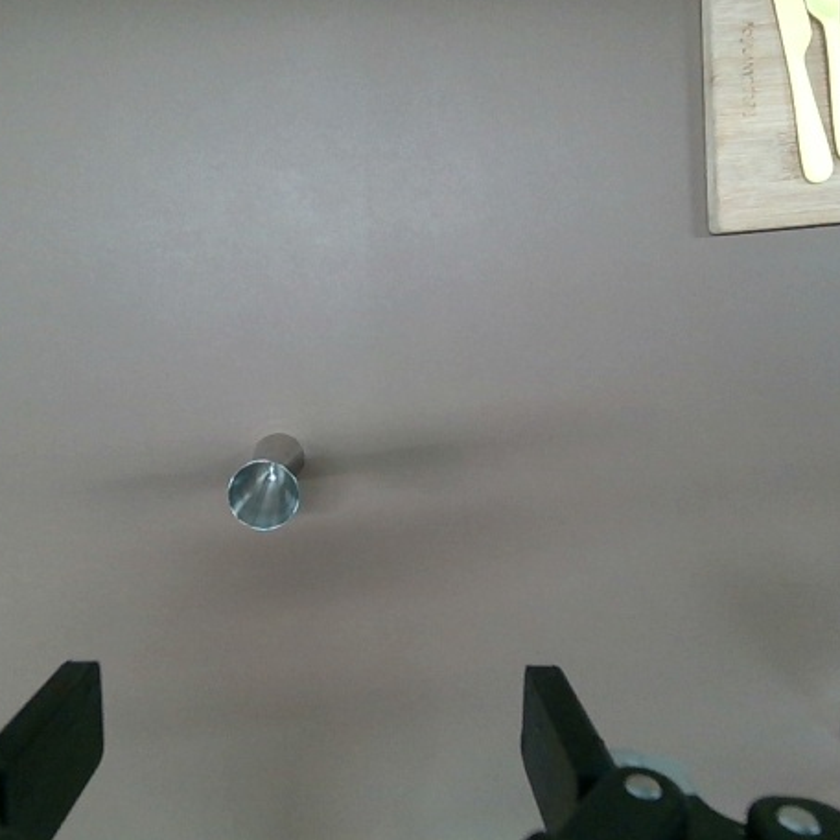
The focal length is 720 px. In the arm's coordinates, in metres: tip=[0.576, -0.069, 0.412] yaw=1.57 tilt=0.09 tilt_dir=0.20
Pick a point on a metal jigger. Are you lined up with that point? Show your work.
Metal jigger: at (264, 490)
Going straight down, the gripper lands at: (339, 393)
Offset right in the picture: about -0.051 m
Offset up in the picture: about -0.050 m
Picture right, in the arm's axes = (cos(yaw), sin(yaw)) = (cos(1.57), sin(1.57)) = (0.001, 1.000)
Picture up, in the arm's axes = (-sin(yaw), cos(yaw)) = (-1.000, 0.001)
Move = offset right * picture right + offset up * picture up = -0.051 * (0.001, 1.000) + (-0.050) * (-1.000, 0.001) = (0.050, -0.051) m
Target = tip + move = (0.576, -0.069) + (0.050, -0.051) = (0.626, -0.120) m
Length of the move = sqrt(0.050^2 + (-0.051)^2) = 0.071 m
Lined up (within 0.02 m)? 0.071 >= 0.02, so no
